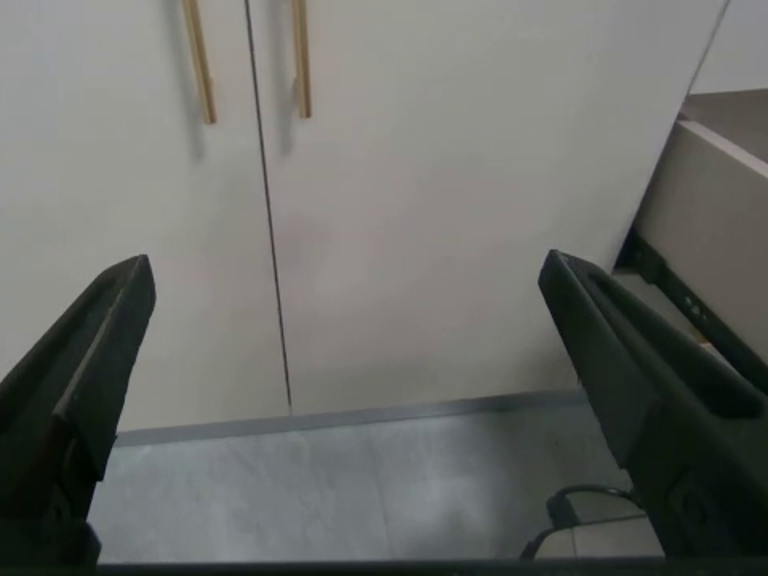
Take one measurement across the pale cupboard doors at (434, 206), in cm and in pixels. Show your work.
Physical size ≈ 39.6 cm
Opposite edges: (274, 206), (636, 206)
Size in pixels = 636 - 274 = 362 px
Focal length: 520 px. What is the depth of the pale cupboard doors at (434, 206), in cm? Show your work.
Distance from the camera = focal length · physical size / size in pixels = 520 · 39.6 / 362 = 56.9 cm
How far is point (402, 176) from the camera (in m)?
0.518
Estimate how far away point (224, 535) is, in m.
0.727
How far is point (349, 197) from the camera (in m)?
0.527
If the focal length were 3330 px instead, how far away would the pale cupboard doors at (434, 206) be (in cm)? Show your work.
Distance from the camera = focal length · physical size / size in pixels = 3330 · 39.6 / 362 = 364.3 cm
